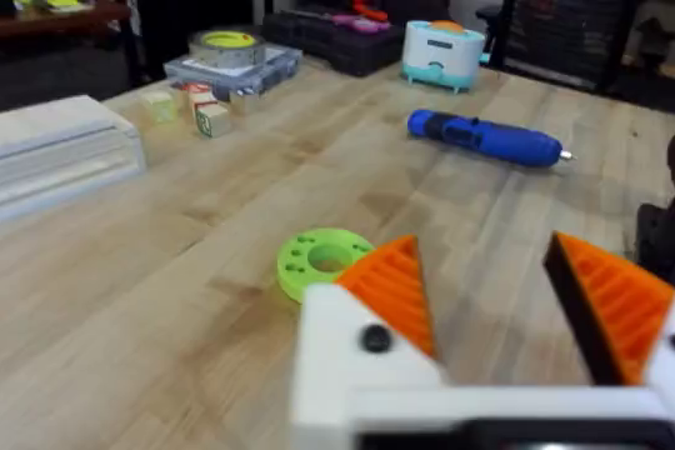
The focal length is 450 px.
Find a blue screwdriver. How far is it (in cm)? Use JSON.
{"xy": [520, 145], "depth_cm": 57.9}
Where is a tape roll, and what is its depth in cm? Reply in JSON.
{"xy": [225, 49], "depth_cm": 66.7}
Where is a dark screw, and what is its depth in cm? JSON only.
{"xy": [375, 336], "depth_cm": 11.2}
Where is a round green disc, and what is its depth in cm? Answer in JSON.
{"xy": [323, 250], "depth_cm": 40.6}
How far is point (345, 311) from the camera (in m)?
0.12
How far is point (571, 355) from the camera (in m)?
0.36
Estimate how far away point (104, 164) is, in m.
0.48
